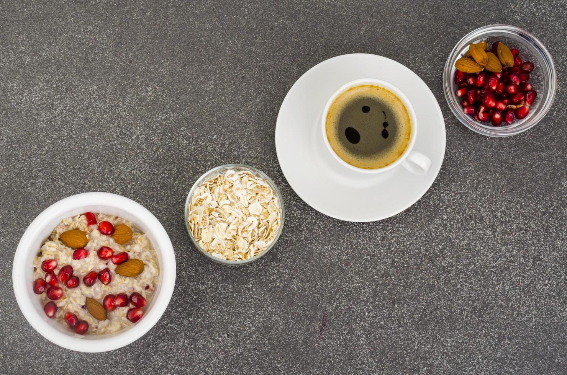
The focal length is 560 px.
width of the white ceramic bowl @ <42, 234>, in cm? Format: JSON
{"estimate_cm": 12.9}
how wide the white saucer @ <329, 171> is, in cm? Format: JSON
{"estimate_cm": 14.7}
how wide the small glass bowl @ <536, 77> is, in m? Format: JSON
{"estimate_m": 0.105}
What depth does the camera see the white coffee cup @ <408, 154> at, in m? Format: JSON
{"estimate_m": 0.459}
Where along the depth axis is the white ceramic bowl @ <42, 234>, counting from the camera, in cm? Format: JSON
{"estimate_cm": 44.7}
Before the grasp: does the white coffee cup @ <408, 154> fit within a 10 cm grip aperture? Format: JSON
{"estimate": true}
